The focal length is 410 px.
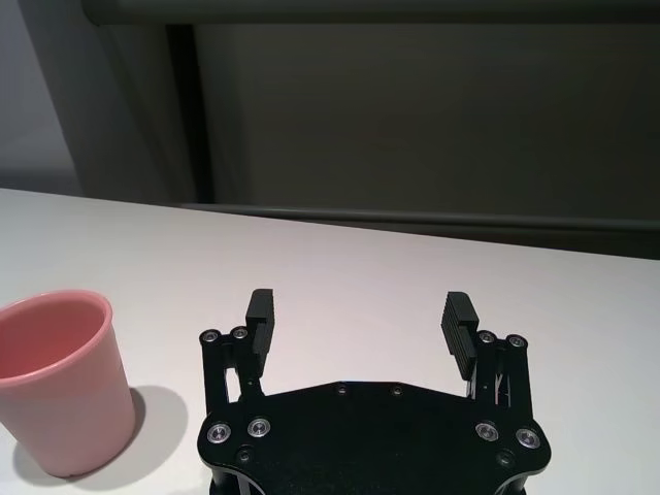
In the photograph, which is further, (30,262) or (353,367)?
(30,262)

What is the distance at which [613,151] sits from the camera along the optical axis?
0.83 meters

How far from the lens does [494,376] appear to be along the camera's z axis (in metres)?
0.13

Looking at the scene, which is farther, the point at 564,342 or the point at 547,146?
the point at 547,146

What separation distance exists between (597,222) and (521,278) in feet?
1.56

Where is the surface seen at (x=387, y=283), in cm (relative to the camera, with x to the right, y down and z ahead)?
(5.1, 2.9, 37.7)

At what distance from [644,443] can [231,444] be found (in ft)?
0.83

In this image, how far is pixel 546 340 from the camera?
30.9 cm

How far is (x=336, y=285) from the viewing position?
1.230 ft

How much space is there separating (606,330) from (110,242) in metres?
0.48

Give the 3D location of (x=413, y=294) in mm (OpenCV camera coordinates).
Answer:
(72, 38, 361)

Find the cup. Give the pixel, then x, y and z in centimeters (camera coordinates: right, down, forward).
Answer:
[61,382], at (-12.5, 6.0, 18.6)

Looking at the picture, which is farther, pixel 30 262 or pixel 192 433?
pixel 30 262

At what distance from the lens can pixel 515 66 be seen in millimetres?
772

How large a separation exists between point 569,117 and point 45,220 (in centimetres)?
91.2

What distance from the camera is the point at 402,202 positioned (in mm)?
949

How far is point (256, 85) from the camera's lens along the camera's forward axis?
0.85 m

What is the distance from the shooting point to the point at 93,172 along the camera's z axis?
25.20 inches
